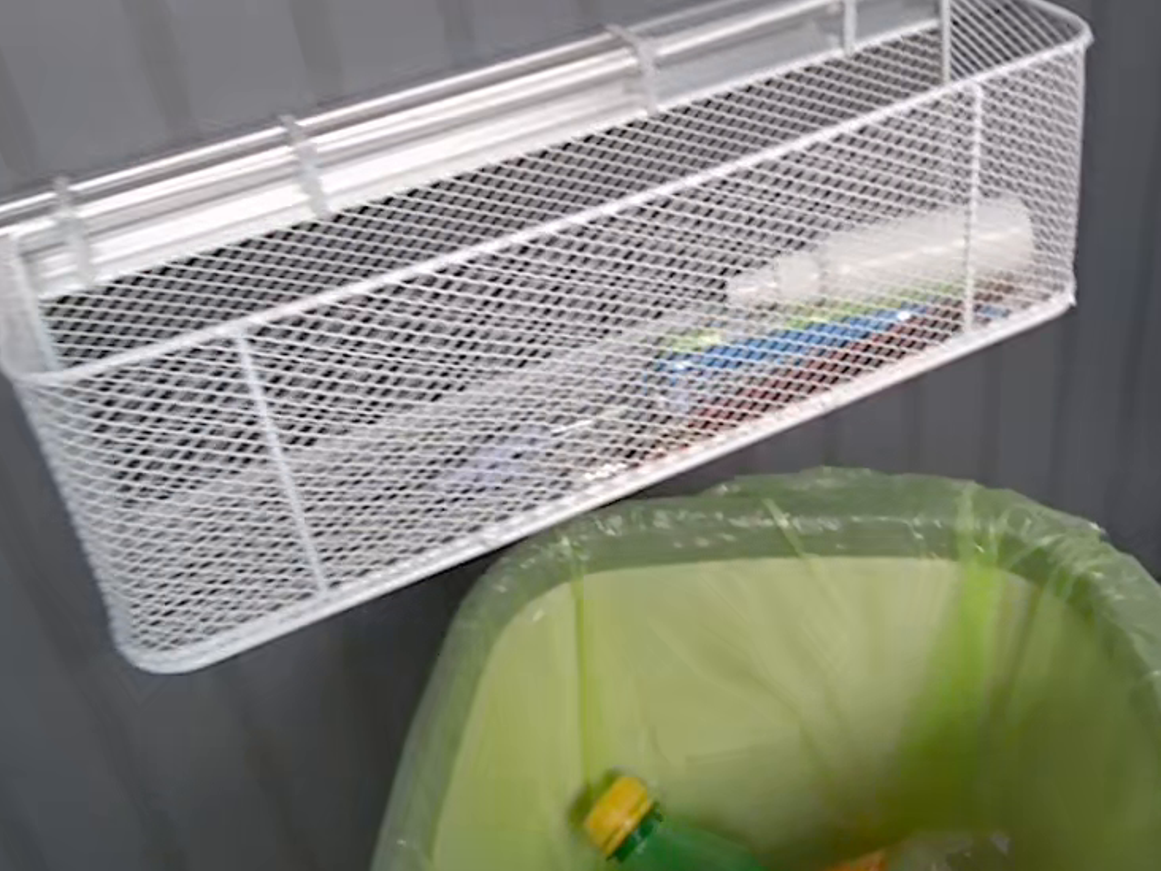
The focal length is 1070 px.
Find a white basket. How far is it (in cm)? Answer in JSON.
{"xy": [318, 408], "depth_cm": 33.0}
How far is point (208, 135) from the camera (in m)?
0.408
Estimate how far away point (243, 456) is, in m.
0.326
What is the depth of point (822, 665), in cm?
45.3
